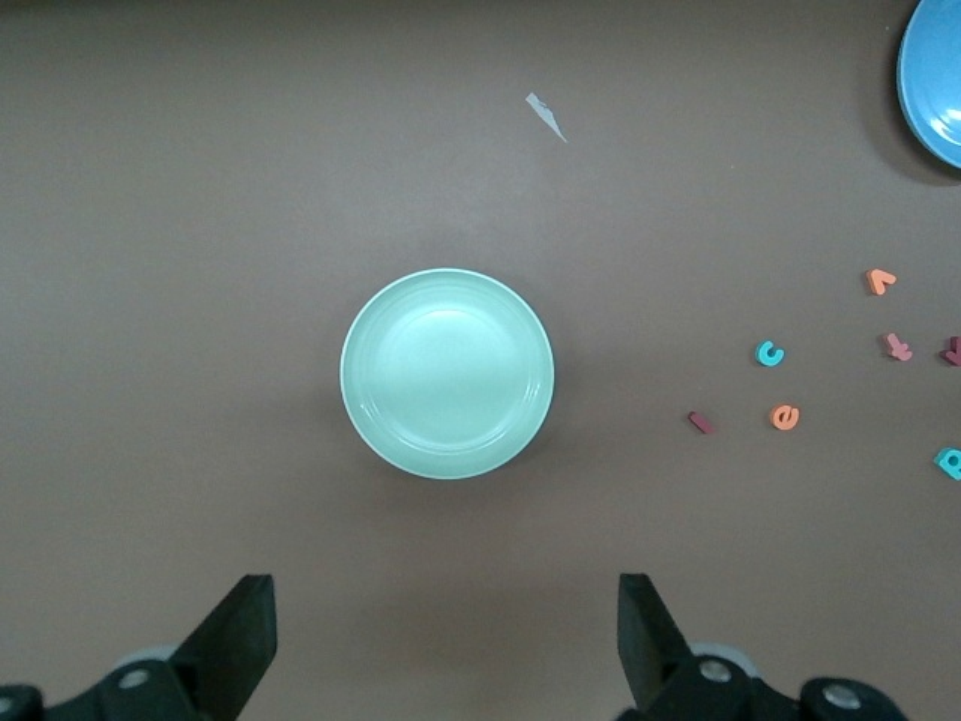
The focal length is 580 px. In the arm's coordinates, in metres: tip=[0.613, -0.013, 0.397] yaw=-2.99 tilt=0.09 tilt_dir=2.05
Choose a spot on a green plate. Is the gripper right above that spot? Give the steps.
Green plate: at (445, 361)
Where the gripper would land: (462, 360)
Offset right in the image ≈ -0.017 m
Offset up in the image ≈ 0.001 m
Image right, in the arm's axes = (cos(yaw), sin(yaw)) = (cos(-2.99), sin(-2.99)) = (-0.989, -0.151)
Image up, in the arm's axes = (-sin(yaw), cos(yaw)) = (0.151, -0.989)
Move = offset right × image right + offset up × image up = -0.017 × (-0.989, -0.151) + 0.001 × (0.151, -0.989) = (0.017, 0.002) m
Goal = tip + move = (0.613, -0.013) + (0.017, 0.002) = (0.630, -0.011) m
Distance to move = √(0.017² + 0.002²) = 0.017 m
Lined up (within 0.02 m)? 0.017 < 0.02, so yes
